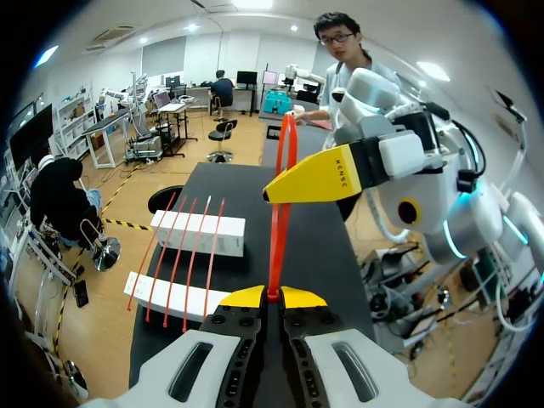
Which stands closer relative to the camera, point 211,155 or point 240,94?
point 211,155

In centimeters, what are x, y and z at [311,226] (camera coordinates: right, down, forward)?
(13.4, 6.2, 67.0)

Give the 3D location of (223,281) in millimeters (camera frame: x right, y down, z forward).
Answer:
(-148, 201, 463)

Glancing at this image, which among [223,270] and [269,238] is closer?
[223,270]

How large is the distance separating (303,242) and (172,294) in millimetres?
443

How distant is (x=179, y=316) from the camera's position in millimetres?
334

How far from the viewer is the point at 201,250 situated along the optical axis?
505 mm

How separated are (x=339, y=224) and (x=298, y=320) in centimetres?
67.9

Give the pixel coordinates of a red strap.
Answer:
(280,213)

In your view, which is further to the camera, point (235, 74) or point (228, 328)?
point (235, 74)

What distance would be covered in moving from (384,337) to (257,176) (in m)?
1.288

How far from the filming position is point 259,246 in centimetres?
57.1

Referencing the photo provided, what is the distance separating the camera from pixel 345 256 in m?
0.592

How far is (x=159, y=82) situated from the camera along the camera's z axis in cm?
347.9

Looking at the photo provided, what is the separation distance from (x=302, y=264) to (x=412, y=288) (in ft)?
3.229

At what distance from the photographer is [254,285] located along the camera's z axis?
1.551 ft

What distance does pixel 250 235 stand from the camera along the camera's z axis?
0.600m

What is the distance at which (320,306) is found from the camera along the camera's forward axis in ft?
0.250
